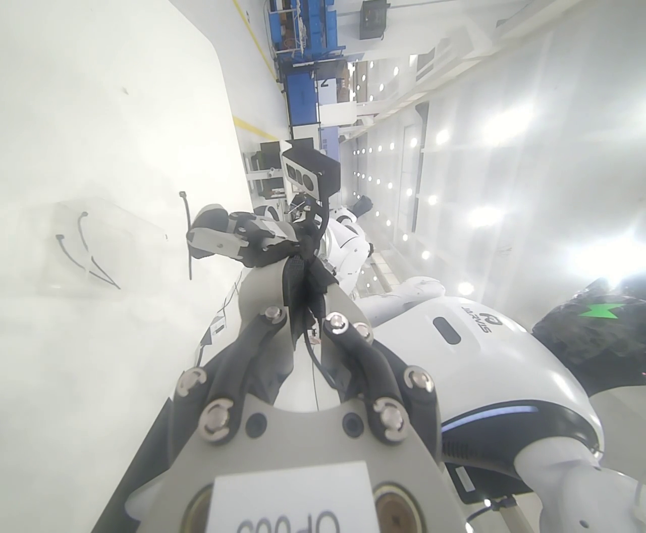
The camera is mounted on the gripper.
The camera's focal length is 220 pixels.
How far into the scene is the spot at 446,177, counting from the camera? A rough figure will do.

5.1 metres

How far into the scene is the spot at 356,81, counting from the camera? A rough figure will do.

5.8 metres

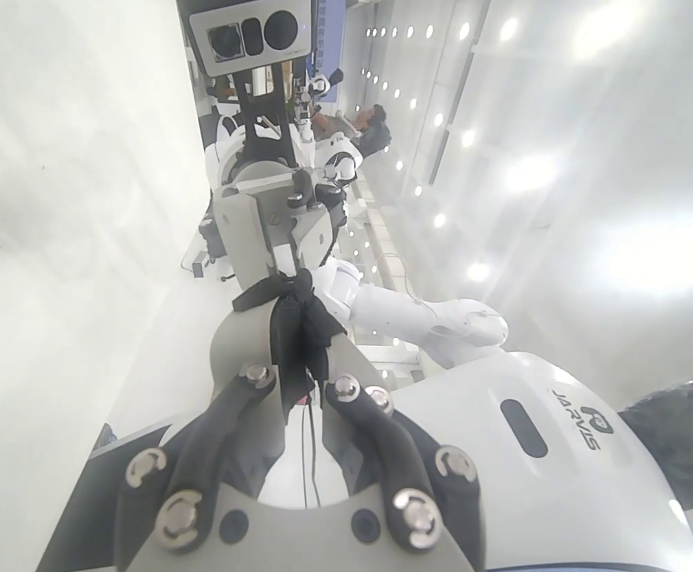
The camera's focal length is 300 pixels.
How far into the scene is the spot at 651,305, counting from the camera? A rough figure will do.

3.6 metres

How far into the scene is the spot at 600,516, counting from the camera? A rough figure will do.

0.3 metres

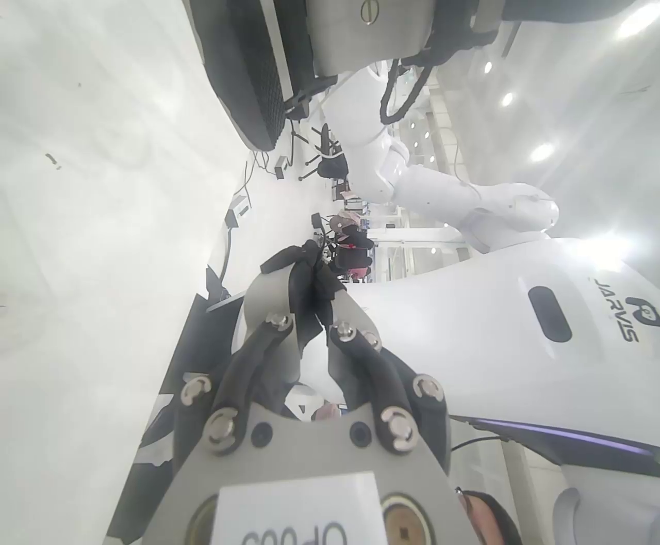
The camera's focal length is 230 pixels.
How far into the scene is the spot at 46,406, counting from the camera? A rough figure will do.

0.2 metres

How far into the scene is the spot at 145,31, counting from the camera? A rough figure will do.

0.3 metres

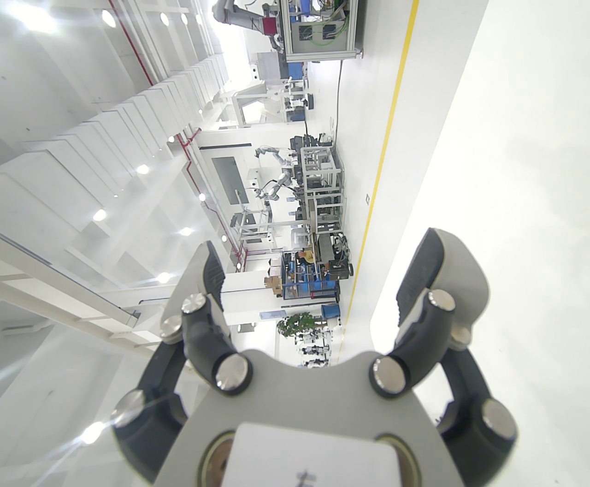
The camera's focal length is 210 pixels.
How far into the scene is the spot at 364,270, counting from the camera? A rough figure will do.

3.2 metres

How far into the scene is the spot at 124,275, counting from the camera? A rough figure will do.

4.4 metres

